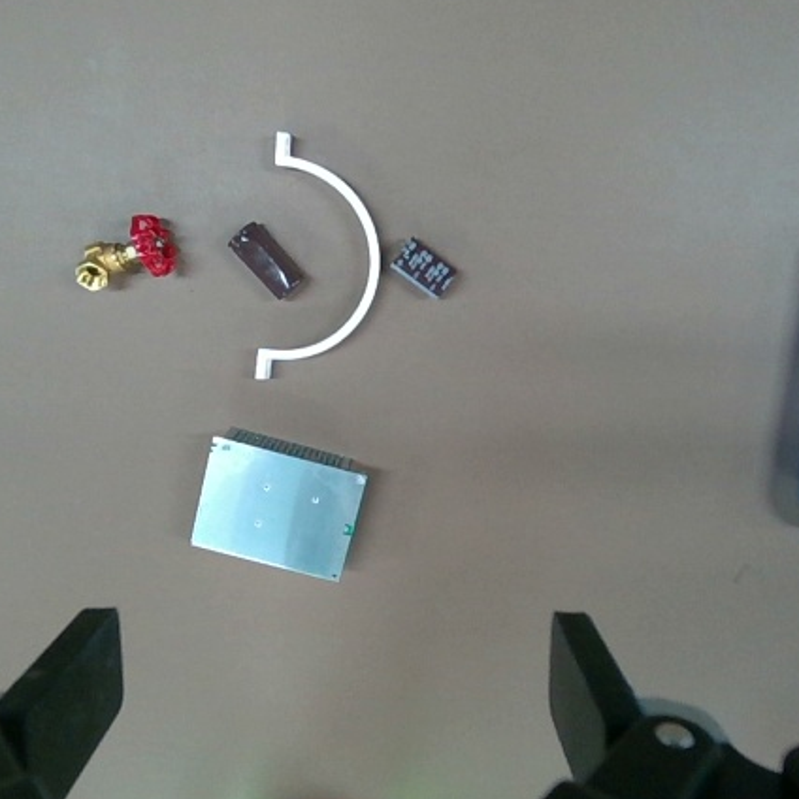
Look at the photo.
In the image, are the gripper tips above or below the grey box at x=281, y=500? below
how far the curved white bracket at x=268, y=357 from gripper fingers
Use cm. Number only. 44.8
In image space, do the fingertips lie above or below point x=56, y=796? above
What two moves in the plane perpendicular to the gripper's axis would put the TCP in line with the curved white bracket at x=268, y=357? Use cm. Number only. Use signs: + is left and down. [8.3, -3.9]
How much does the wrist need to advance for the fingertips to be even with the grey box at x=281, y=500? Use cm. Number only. 43.4
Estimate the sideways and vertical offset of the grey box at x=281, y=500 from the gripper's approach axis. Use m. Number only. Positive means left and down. [0.072, 0.079]
